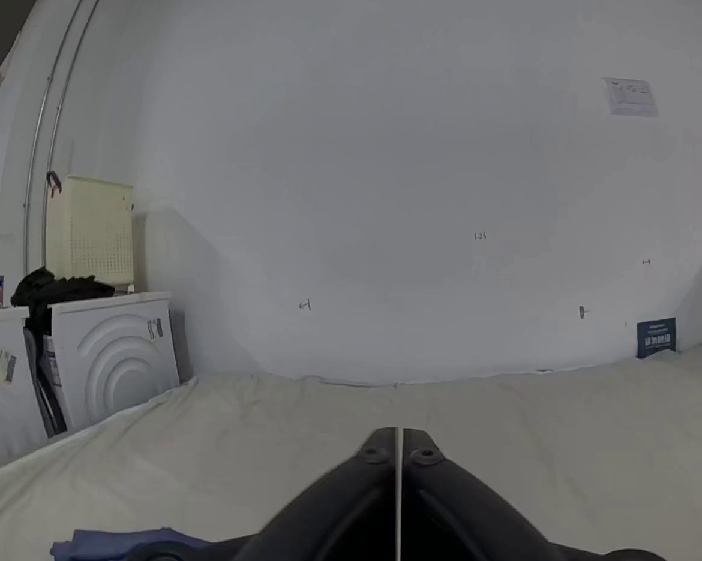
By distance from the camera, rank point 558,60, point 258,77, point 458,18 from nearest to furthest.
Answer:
point 558,60, point 458,18, point 258,77

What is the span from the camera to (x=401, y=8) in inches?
44.06

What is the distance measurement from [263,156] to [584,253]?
126.2 centimetres

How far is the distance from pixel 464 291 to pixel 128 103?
2099 millimetres

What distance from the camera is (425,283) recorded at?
112.8cm

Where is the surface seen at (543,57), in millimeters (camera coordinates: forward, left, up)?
(963, -688, 855)

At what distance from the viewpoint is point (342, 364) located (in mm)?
1224

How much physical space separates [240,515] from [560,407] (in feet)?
2.304

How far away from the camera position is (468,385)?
0.927 meters

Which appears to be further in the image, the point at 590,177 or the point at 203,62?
the point at 203,62

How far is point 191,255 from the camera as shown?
1439 mm

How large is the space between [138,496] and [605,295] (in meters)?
1.368

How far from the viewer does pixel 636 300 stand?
2.947ft

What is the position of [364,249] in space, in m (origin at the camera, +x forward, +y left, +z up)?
(1.192, -0.046, 0.108)

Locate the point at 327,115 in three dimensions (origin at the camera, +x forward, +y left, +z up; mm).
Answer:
(1225, 107, 631)

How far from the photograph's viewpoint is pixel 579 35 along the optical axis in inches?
35.61

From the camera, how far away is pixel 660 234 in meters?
0.859

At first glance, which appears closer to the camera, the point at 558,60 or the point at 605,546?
the point at 605,546

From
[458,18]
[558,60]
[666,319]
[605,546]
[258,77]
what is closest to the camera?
[605,546]

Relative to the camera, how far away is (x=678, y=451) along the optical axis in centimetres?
34.4

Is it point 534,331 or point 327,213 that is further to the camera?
point 327,213

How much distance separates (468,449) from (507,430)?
0.111 metres

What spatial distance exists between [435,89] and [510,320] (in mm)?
876
